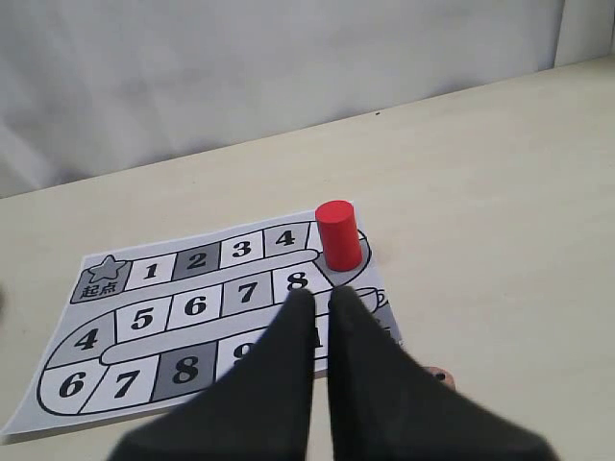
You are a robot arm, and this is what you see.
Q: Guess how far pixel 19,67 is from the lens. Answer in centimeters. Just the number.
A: 60.7
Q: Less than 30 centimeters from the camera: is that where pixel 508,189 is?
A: no
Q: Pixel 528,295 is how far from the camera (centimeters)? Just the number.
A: 36.0
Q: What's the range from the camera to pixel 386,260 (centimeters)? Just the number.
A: 42.1
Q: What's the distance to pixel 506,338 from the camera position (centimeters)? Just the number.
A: 33.2
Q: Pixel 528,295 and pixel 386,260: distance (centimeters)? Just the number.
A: 11.5
